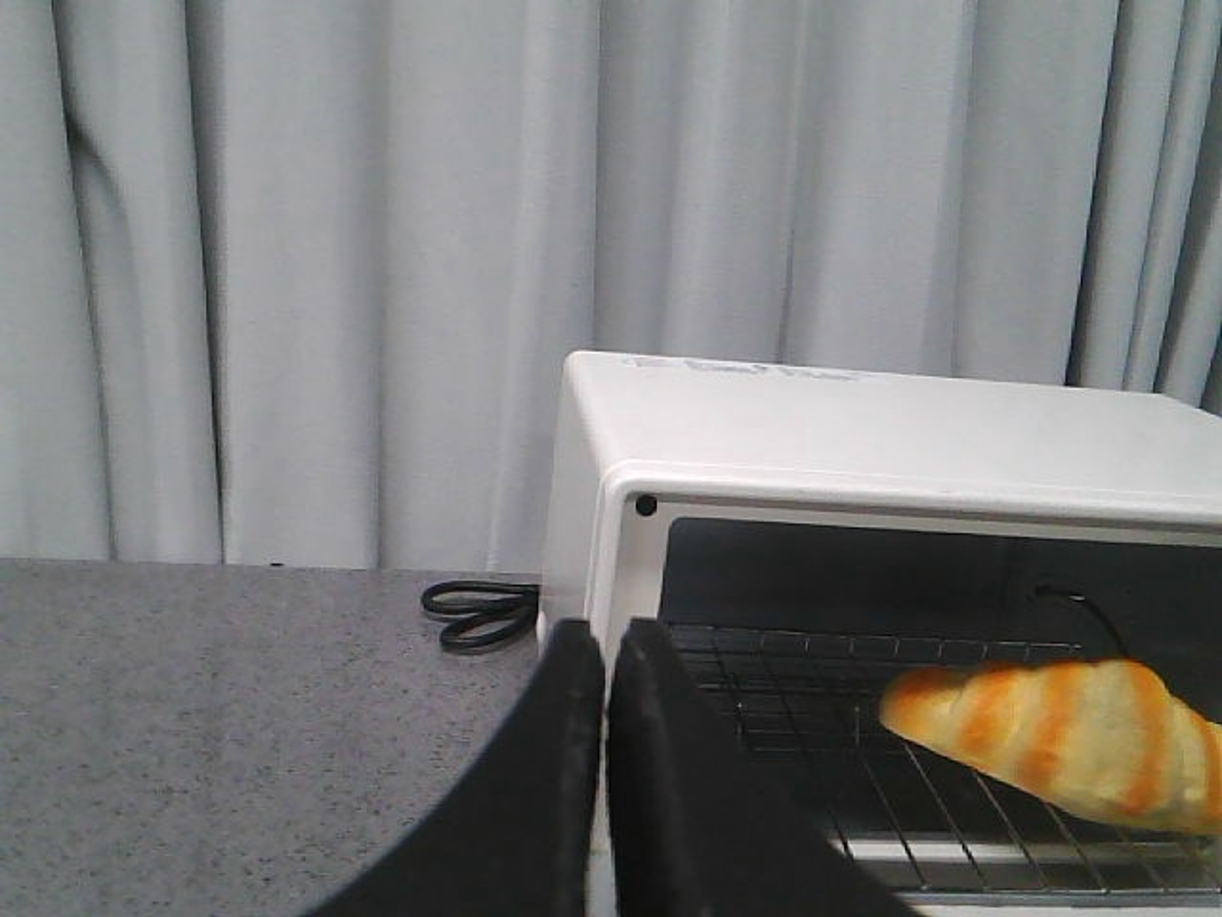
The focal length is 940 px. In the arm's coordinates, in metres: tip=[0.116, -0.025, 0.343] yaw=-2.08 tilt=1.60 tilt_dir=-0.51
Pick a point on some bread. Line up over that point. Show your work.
Bread: at (1093, 736)
Where the gripper would land: below the picture
Offset right in the picture ~ 0.184 m
Offset up in the picture ~ 0.194 m
Picture right, in the arm's axes = (cos(yaw), sin(yaw)) = (cos(-2.08), sin(-2.08)) = (-0.487, -0.873)
Picture up, in the arm's axes = (-sin(yaw), cos(yaw)) = (0.873, -0.487)
Move = offset right * picture right + offset up * picture up = 0.184 * (-0.487, -0.873) + 0.194 * (0.873, -0.487) = (0.080, -0.255) m
Target = tip + move = (0.116, -0.025) + (0.080, -0.255) = (0.196, -0.280) m
Length of the move = sqrt(0.080**2 + (-0.255)**2) = 0.267 m
Lined up before moving (within 0.02 m)? 0.267 >= 0.02, so no
